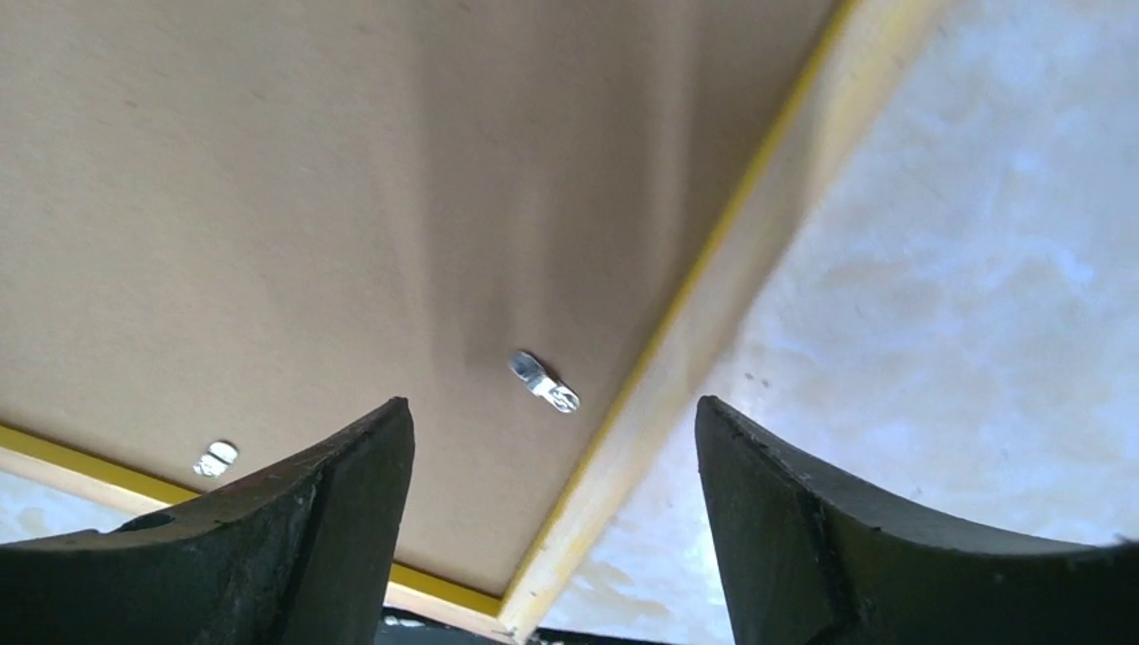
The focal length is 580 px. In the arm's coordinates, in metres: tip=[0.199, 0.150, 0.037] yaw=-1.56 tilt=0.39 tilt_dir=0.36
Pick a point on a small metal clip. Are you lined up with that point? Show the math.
Small metal clip: at (547, 389)
Spot straight below the gripper: (568, 353)
Gap right in the picture ≈ -0.005 m
Gap up in the picture ≈ -0.010 m
Picture right, in the arm's axes = (cos(yaw), sin(yaw)) = (cos(-1.56), sin(-1.56)) = (0.011, -1.000)
Picture up, in the arm's axes = (-sin(yaw), cos(yaw)) = (1.000, 0.011)
Move = gap right · picture right + gap up · picture up = -0.005 · (0.011, -1.000) + (-0.010) · (1.000, 0.011) = (-0.010, 0.005) m
New position = tip + move = (0.199, 0.150) + (-0.010, 0.005) = (0.189, 0.155) m
Distance to move = √((-0.010)² + 0.005²) = 0.011 m
Lined up (within 0.02 m)? 0.011 < 0.02, so yes
